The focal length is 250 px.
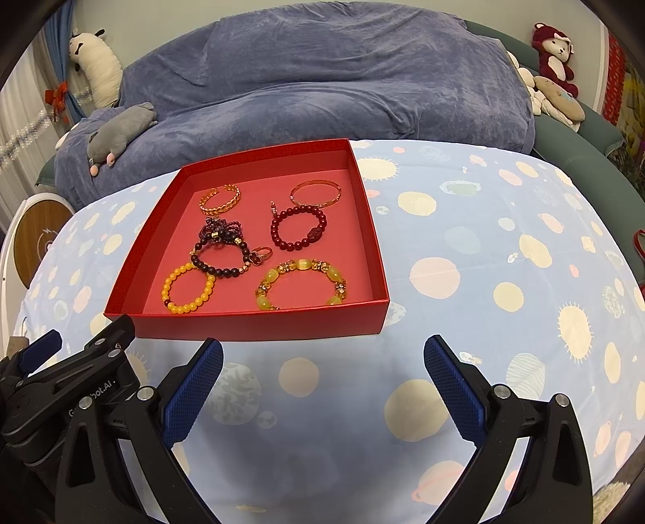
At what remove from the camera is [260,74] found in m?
0.860

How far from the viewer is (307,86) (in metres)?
0.807

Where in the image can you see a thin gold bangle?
(315, 192)

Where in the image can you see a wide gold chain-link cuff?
[220, 198]

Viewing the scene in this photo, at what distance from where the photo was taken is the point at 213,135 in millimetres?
709

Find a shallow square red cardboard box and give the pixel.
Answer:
(257, 323)

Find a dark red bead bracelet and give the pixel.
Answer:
(298, 232)

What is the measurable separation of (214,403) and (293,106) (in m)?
0.853

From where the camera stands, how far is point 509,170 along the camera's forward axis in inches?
12.68

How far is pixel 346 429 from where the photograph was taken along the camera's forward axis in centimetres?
14.5

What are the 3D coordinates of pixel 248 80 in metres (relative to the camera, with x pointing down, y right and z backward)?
(-0.890, -0.350, -0.876)

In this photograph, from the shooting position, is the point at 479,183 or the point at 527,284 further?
the point at 479,183

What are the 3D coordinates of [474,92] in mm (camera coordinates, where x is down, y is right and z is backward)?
(-739, 622, -692)

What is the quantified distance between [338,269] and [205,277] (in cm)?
13.3

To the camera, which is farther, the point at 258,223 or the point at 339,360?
the point at 258,223

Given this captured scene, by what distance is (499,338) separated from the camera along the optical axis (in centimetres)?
16.7

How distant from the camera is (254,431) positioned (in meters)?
0.147

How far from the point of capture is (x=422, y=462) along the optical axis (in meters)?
0.122

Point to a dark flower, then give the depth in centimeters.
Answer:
(259,255), 23.6 centimeters

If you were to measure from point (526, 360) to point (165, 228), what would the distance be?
0.409 meters

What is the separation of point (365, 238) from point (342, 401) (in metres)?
0.141

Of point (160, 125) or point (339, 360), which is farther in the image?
point (160, 125)
